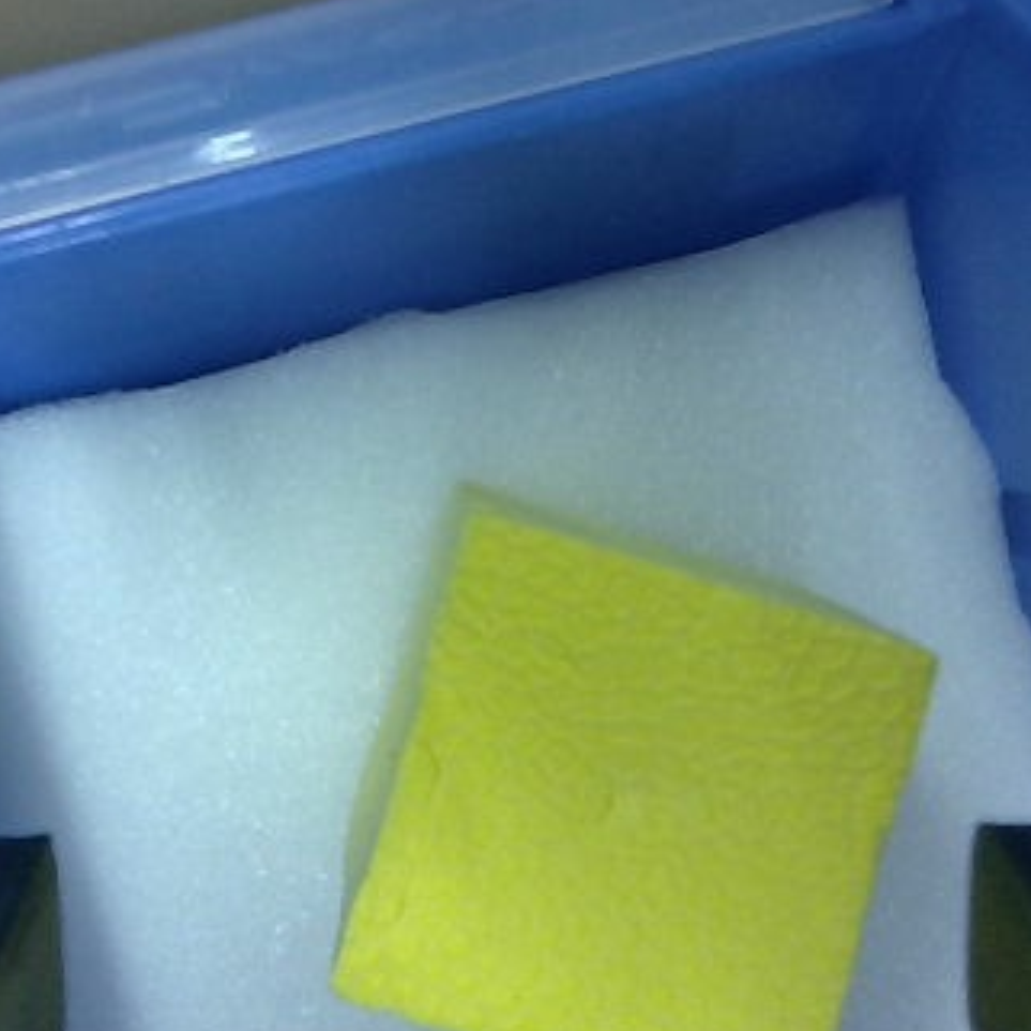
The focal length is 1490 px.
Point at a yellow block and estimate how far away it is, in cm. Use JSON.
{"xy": [637, 827], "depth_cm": 18.5}
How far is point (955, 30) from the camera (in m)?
0.211
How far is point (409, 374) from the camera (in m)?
0.249
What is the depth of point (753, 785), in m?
0.187
